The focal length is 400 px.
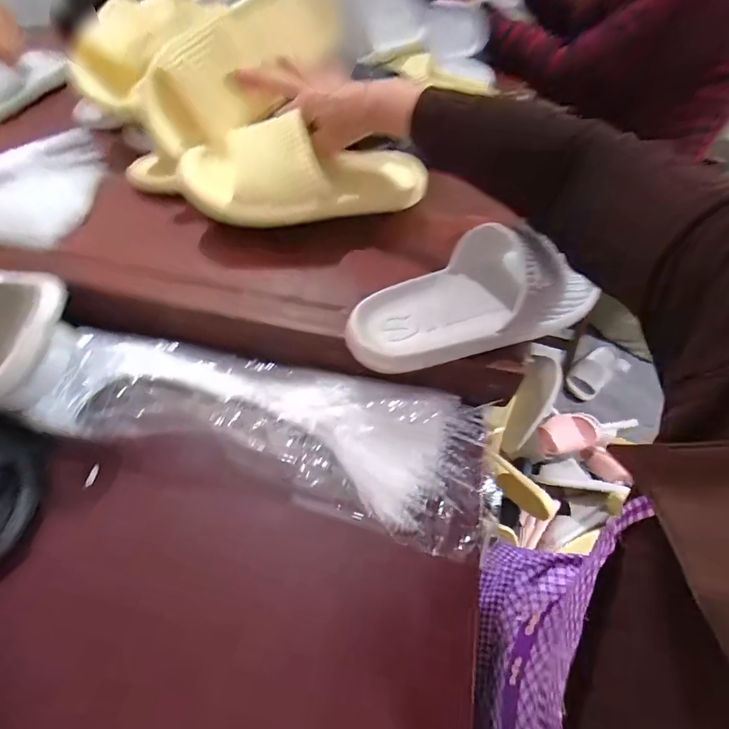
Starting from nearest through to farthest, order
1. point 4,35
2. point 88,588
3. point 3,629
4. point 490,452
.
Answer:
point 3,629
point 88,588
point 4,35
point 490,452

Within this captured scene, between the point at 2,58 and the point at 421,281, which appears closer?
the point at 421,281

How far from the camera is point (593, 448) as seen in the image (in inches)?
42.25

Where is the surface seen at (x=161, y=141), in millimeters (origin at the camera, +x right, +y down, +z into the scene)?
(-232, -254, 461)

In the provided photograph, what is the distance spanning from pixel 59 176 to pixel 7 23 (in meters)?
0.365

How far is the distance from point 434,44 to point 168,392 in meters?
0.741

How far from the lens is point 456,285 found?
40.3 centimetres

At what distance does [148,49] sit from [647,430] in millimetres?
1443

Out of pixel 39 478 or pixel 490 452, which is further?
pixel 490 452

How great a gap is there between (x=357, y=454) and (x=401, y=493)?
0.054 metres

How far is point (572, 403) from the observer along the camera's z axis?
1321mm

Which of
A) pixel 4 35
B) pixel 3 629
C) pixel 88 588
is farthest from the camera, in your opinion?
pixel 4 35

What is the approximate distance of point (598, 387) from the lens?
1.353 m

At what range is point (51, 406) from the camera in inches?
14.50

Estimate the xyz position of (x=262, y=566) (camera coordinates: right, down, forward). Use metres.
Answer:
(-0.114, 0.226, 0.452)

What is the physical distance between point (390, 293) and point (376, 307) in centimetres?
2.0

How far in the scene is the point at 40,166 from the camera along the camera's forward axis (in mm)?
504

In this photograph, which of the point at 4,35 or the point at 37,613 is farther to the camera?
the point at 4,35

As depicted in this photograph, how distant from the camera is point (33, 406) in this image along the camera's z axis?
1.187 ft

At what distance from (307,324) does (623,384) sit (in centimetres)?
132.8

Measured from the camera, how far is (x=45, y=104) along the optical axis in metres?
0.621

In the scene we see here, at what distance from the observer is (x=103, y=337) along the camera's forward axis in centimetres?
40.5

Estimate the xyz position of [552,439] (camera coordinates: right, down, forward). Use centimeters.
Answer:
(49.6, 19.8, 106.3)
